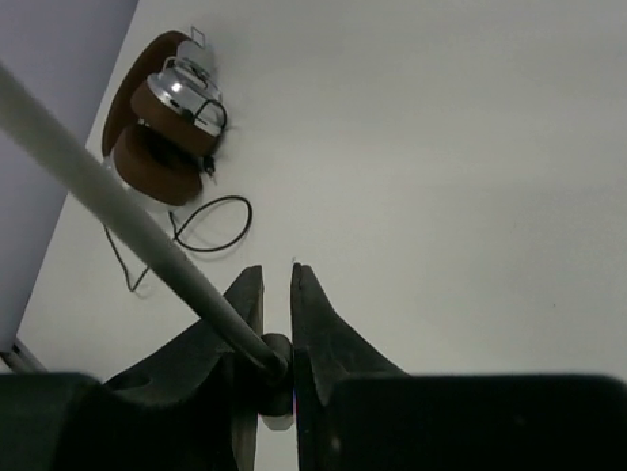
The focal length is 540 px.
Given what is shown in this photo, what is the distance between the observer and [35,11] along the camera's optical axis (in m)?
0.656

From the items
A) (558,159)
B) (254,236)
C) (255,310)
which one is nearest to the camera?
(255,310)

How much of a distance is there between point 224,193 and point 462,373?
0.245m

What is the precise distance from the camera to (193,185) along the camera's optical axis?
0.444 m

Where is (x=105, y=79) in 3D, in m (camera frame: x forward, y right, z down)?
(0.727, -0.290, -0.217)

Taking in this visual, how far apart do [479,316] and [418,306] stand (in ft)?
0.114

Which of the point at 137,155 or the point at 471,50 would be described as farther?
the point at 137,155

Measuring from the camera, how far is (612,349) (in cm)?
22.3

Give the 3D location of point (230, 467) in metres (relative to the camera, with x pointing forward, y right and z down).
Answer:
(0.057, -0.009, 0.025)

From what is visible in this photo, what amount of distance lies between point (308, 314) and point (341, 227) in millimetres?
235

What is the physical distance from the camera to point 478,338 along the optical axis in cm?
26.2

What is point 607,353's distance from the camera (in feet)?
0.734

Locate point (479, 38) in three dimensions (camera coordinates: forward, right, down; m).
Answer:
(0.305, 0.095, -0.113)

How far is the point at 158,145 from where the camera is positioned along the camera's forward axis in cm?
44.3

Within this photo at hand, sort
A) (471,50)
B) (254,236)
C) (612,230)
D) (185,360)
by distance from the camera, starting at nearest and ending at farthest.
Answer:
(185,360)
(612,230)
(471,50)
(254,236)

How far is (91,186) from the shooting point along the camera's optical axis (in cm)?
6.8

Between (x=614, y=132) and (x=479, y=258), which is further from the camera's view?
(x=479, y=258)

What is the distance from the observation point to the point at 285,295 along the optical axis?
0.121 meters

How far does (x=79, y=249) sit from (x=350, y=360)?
0.577m

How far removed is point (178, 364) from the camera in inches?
3.27

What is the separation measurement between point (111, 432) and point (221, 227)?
397 millimetres

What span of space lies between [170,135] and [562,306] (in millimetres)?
307

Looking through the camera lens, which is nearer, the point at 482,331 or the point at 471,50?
the point at 482,331
